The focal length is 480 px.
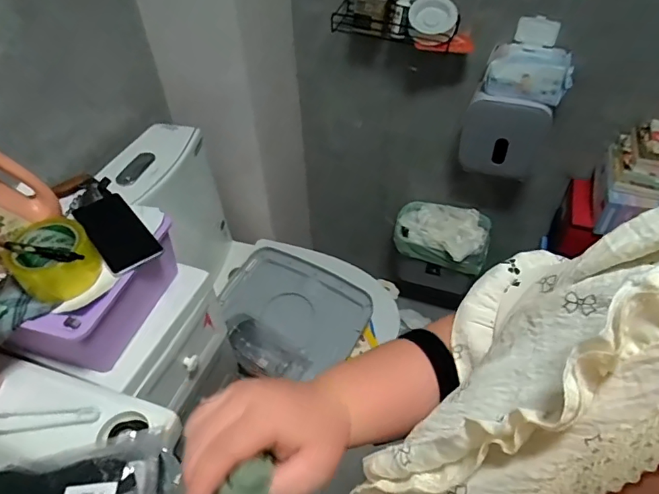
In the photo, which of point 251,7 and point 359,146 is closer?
point 251,7

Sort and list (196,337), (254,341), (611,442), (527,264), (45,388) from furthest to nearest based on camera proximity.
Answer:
(254,341) → (196,337) → (45,388) → (527,264) → (611,442)

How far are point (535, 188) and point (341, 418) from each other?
1.165 meters

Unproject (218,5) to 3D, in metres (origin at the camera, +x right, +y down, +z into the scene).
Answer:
(-0.245, -0.535, 1.067)

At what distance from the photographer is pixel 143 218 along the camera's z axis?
2.458 feet

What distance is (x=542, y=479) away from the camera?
21.5 centimetres

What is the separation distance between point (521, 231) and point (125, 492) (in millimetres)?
1336

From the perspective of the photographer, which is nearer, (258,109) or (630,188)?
(630,188)

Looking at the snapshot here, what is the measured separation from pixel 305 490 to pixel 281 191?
4.263 feet

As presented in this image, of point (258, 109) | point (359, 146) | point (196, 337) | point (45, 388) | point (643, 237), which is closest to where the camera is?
point (643, 237)

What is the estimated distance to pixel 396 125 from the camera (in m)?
1.417

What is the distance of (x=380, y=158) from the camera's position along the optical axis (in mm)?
1505

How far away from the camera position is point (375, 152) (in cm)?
149.2

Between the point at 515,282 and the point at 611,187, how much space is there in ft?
2.826

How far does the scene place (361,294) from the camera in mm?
1056

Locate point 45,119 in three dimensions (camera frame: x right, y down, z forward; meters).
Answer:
(-0.554, -0.250, 0.954)

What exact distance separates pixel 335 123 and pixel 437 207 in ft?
1.355

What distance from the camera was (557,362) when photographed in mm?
247

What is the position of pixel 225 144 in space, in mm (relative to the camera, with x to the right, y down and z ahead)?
(-295, -291, 1373)

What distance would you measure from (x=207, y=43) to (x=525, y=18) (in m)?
0.748

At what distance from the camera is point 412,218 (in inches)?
59.60

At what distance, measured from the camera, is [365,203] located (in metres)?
1.601

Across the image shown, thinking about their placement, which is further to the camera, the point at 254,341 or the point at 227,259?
the point at 227,259
